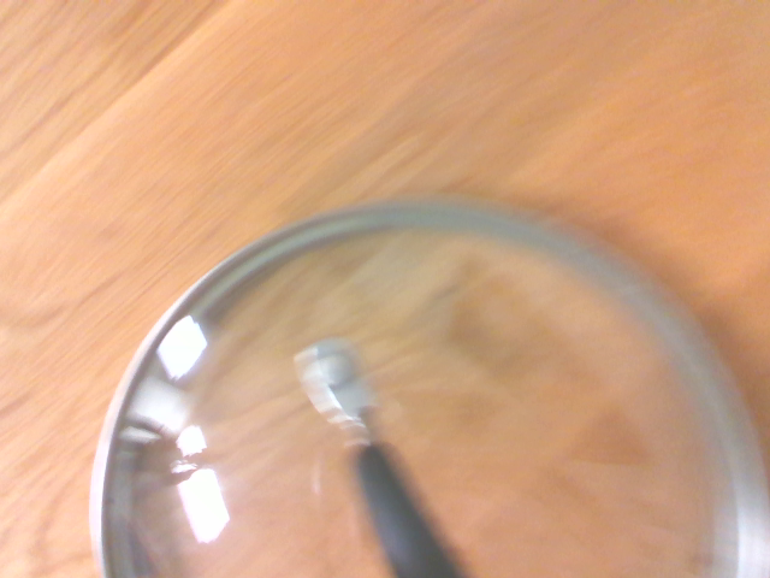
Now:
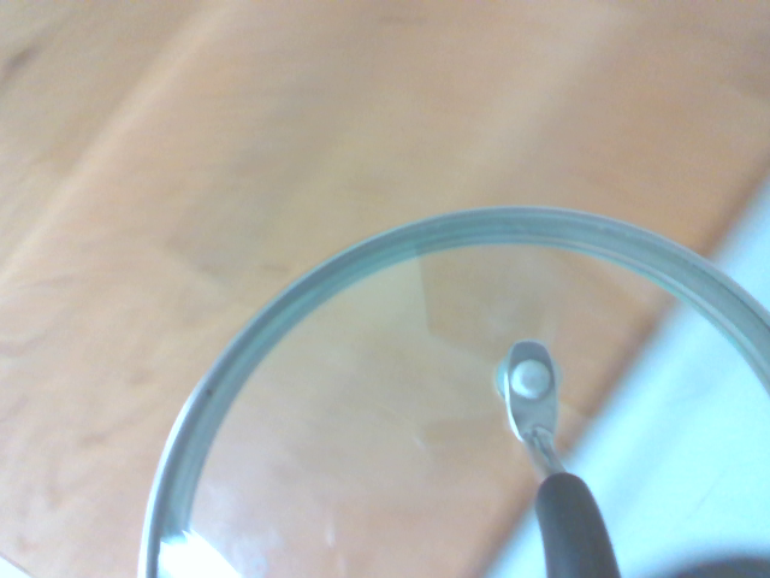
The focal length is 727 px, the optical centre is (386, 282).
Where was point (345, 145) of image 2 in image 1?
[590, 132]
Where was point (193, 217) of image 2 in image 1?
[315, 192]
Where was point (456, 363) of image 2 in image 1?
[679, 517]
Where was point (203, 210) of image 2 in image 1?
[335, 185]
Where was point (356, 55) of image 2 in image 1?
out of view
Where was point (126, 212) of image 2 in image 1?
[211, 159]
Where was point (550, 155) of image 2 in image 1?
out of view
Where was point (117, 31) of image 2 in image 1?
out of view
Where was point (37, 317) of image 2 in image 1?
[34, 293]
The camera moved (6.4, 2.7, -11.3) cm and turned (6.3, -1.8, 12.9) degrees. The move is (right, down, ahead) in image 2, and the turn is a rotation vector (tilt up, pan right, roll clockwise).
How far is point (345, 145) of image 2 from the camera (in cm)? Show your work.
Match in image 1: (590, 132)
Lens distortion: small
Without the rotation = (590, 132) rotated by (-6.3, 1.8, -12.9) degrees = (581, 169)
Shift in x = 581 - 345 = 236 px
Pixels from centre = 581 - 386 = 195 px
Depth = (focal length * move right - pixels from centre * move ahead) / shift = (727 * 6.4 - 195 * (-11.3)) / 236 = (4652.8 - (-2203.5)) / 236 = 6856.3 / 236 = 29.1 cm
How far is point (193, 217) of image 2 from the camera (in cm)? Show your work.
Match in image 1: (315, 192)
Lens distortion: small
Without the rotation = (315, 192) rotated by (-6.3, 1.8, -12.9) degrees = (329, 287)
Shift in x = 329 - 193 = 136 px
Pixels from centre = 329 - 386 = -57 px
Depth = (focal length * move right - pixels from centre * move ahead) / shift = (727 * 6.4 - (-57) * (-11.3)) / 136 = (4652.8 - 644.1) / 136 = 4008.7 / 136 = 29.5 cm
